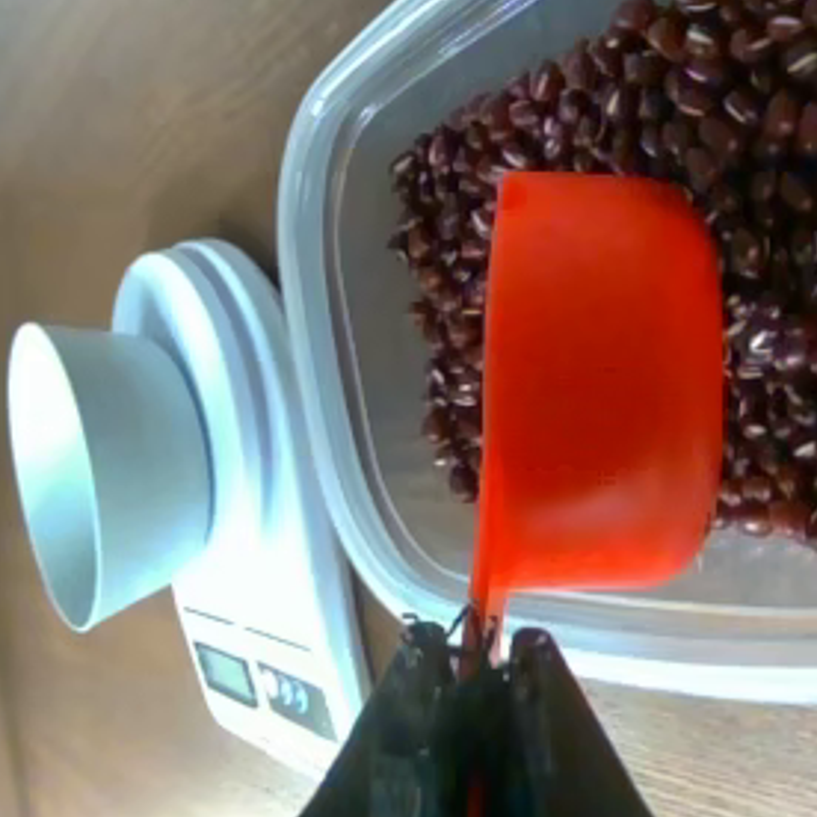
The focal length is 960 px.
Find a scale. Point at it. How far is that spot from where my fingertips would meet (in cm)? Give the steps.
Where the fingertips would meet: at (493, 677), depth: about 9.5 cm
Scale: at (229, 537), depth: about 36.1 cm
Forward = object depth - fingertip depth = 36.1 - 9.5 = 26.6 cm
Right of the fingertips: about -10.0 cm
Down from the fingertips: about 4.5 cm
Distance = sqrt(forward^2 + right^2 + down^2) = sqrt(26.6^2 + (-10.0)^2 + 4.5^2) = 28.8 cm
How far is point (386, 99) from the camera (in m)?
0.193
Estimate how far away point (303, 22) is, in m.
0.352
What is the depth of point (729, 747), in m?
0.230
